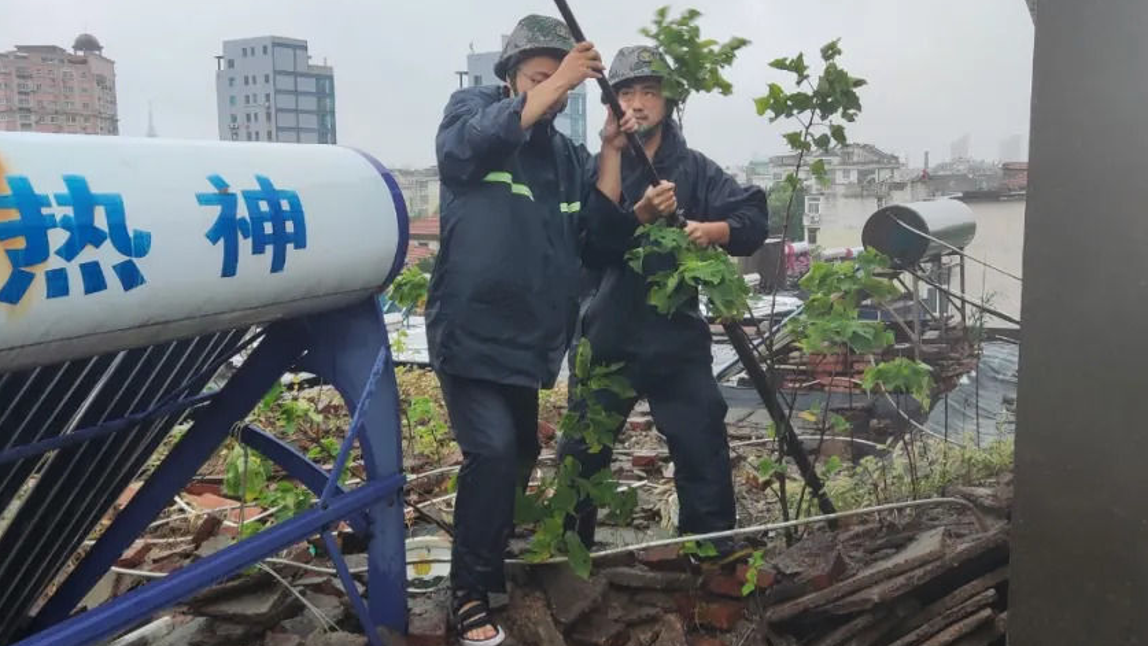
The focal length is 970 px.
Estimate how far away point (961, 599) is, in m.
2.869
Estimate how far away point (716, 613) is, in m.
3.365
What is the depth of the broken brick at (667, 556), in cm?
361.3
